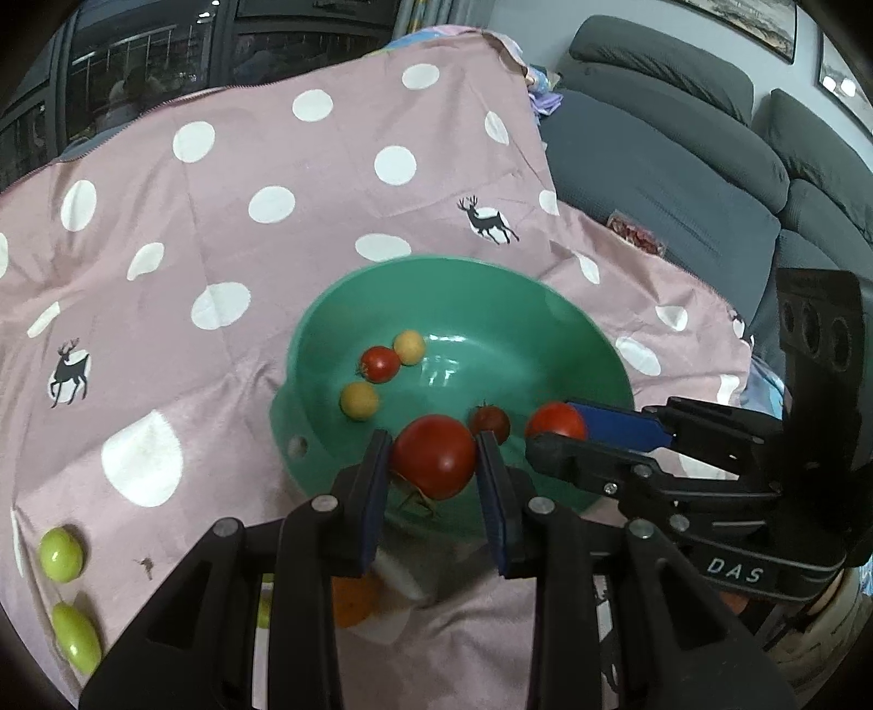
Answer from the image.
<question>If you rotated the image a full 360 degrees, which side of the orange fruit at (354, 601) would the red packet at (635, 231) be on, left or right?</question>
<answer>Right.</answer>
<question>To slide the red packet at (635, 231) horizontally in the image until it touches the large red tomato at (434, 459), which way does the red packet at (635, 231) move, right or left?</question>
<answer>Left.</answer>
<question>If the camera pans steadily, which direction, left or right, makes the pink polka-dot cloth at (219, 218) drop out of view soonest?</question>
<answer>Right.</answer>
